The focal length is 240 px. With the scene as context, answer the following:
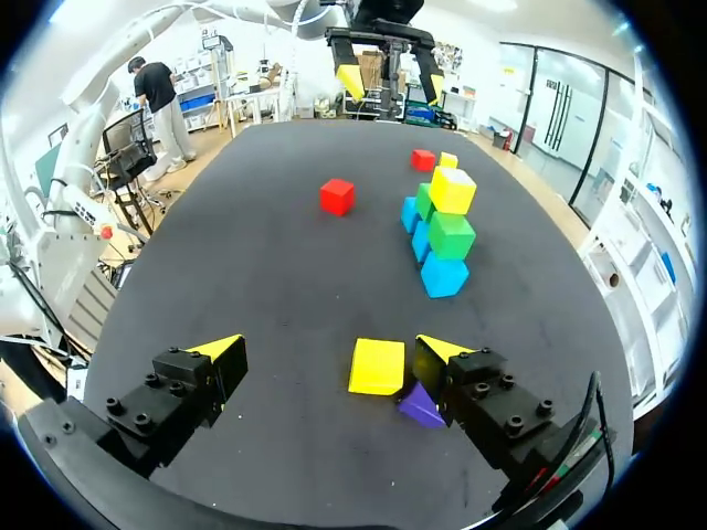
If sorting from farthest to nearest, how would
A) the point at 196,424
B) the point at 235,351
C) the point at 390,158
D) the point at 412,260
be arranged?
the point at 390,158 > the point at 412,260 > the point at 235,351 > the point at 196,424

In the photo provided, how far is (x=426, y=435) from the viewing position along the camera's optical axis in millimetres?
113

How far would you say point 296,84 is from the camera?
10.149 feet

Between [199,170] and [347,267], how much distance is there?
2.568 meters

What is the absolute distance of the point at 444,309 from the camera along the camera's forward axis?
184 millimetres

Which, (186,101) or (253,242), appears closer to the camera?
(253,242)

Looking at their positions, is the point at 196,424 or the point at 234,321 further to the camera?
the point at 234,321

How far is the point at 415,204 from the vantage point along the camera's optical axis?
233mm

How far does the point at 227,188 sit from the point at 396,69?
2.399 meters

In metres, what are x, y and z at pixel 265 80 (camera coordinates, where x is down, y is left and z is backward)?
(-1.614, 0.666, -1.589)

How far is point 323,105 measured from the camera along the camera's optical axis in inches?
125.43

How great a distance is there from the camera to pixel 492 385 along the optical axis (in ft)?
0.178

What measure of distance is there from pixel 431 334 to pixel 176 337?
0.214 m

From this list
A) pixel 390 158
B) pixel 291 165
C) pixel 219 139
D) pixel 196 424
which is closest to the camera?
pixel 196 424

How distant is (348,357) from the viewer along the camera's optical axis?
0.515 ft

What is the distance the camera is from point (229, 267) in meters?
0.213

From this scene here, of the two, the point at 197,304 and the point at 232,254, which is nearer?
the point at 197,304

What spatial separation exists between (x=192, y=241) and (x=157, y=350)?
0.455ft

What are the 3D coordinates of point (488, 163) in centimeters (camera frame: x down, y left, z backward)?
(-22.5, -35.8, -44.3)

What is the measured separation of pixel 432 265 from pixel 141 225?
81.45 inches

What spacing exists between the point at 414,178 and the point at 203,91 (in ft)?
14.640

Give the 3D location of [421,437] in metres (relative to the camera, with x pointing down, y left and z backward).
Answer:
(0.119, -0.054, -0.113)

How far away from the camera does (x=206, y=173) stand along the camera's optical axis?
0.364 meters
